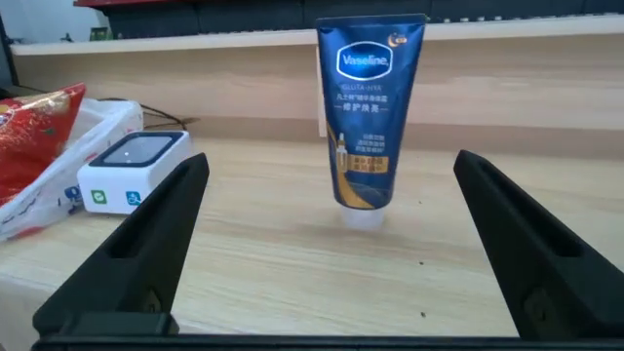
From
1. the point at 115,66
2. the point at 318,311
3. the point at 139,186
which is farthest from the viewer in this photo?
the point at 115,66

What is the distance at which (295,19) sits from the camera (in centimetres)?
186.6

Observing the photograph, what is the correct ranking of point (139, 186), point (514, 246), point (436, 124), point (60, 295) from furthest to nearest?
point (436, 124)
point (139, 186)
point (514, 246)
point (60, 295)

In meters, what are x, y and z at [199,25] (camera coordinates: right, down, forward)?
(-0.710, -0.969, 2.028)

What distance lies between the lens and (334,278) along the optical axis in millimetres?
276

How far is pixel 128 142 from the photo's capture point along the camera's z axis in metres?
0.427

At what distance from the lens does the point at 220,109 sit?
29.01 inches

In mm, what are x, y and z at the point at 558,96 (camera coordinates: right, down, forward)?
(394, -131, 509)

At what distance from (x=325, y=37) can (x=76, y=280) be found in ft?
0.836

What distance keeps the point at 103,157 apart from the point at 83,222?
8.1 centimetres

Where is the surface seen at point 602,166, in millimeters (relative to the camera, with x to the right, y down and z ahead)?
(387, -16, 426)

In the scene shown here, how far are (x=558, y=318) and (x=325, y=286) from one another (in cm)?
21.0

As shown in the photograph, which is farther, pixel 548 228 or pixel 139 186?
pixel 139 186

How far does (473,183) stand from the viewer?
0.111m

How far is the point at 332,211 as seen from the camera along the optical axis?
1.196 ft

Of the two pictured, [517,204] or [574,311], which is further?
[517,204]

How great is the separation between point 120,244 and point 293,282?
8.24 inches

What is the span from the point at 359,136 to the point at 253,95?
46.6 centimetres

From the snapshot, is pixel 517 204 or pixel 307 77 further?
pixel 307 77

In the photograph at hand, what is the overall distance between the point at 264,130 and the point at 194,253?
0.364 m

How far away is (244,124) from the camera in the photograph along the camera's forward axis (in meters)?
0.679

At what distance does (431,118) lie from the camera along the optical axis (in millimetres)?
580

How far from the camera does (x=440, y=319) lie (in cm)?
23.5
